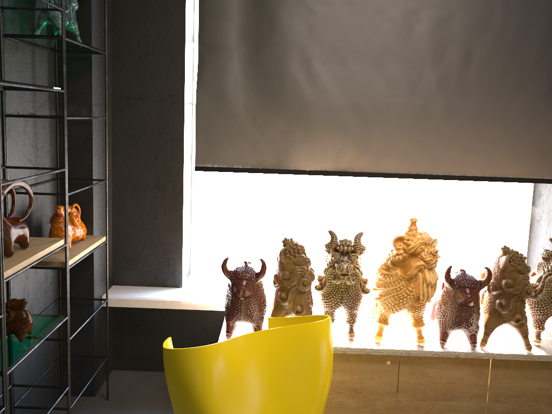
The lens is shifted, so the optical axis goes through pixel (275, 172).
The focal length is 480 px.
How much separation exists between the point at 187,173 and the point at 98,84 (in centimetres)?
75

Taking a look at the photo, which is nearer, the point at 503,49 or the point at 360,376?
the point at 360,376

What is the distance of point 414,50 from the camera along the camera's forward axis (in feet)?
9.24

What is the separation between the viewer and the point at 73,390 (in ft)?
9.03

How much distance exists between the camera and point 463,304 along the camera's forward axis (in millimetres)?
2262

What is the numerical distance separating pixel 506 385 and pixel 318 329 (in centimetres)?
128

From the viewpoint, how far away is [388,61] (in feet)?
9.27

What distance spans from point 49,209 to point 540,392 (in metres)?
2.68

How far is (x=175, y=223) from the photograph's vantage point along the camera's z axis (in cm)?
294

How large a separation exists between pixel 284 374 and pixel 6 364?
3.21ft

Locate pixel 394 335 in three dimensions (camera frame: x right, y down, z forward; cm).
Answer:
(62, 85, 250)

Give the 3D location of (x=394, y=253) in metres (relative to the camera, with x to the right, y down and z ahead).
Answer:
(0.56, 0.39, 2.27)

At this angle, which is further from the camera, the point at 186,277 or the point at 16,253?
the point at 186,277

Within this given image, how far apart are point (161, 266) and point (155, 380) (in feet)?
2.30

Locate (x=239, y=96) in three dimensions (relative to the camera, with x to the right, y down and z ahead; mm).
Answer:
(-217, -454, 2839)

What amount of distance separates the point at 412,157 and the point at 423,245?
2.61 feet

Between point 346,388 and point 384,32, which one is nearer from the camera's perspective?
point 346,388

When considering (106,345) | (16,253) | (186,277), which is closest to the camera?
(16,253)

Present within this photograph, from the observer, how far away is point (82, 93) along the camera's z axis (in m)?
2.56

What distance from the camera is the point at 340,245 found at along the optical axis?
228 centimetres

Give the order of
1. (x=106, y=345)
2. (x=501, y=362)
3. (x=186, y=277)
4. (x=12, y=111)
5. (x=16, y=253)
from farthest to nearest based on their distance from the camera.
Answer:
(x=186, y=277) → (x=106, y=345) → (x=501, y=362) → (x=12, y=111) → (x=16, y=253)

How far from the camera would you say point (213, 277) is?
10.5 feet

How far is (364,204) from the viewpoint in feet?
10.5
